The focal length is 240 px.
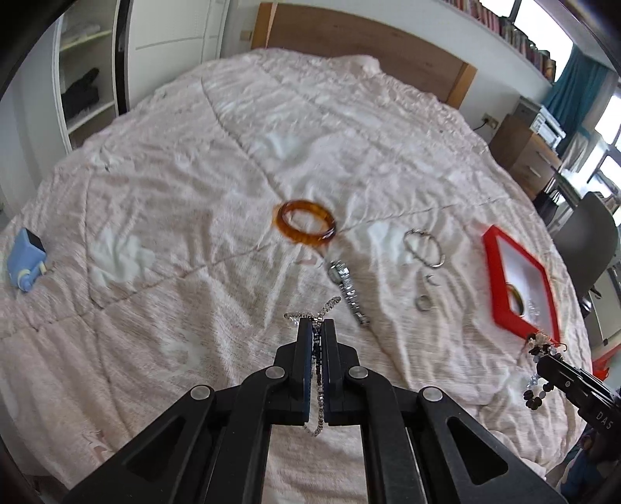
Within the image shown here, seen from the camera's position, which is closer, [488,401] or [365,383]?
[365,383]

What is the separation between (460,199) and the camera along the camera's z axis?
0.448 meters

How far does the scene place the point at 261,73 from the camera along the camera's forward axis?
2.358 feet

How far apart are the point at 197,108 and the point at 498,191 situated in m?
0.952

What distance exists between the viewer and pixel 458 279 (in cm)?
29.6

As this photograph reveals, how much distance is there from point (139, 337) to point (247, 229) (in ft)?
0.533

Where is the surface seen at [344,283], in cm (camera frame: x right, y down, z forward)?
(3.0, 2.1, 25.4)

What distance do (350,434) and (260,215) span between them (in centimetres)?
25.2

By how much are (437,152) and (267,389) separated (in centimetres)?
77.2

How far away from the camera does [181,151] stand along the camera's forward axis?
33.6 cm

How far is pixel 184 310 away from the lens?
0.198m

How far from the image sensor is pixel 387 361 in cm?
22.0

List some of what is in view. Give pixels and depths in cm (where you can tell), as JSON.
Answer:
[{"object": "pale pink quilted bedspread", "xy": [174, 202], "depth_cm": 25.0}, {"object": "thin silver chain necklace", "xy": [318, 387]}]

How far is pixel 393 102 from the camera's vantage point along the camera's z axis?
84.5 cm

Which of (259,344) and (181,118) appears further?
(181,118)

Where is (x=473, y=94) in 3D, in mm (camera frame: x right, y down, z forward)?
(1203, -1292, 1171)

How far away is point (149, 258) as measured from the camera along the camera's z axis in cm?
21.3

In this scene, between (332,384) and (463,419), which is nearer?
(463,419)
